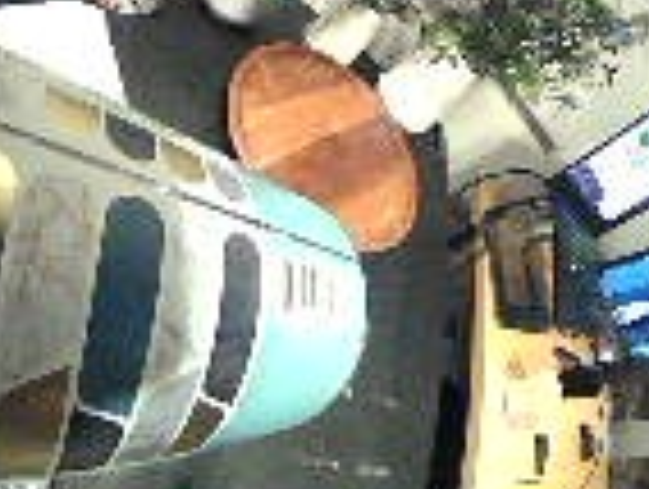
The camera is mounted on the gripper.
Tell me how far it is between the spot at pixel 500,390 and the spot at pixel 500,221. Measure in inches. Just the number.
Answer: 14.2
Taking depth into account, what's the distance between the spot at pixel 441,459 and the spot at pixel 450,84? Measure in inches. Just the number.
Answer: 41.4
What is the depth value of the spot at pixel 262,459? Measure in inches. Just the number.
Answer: 9.9
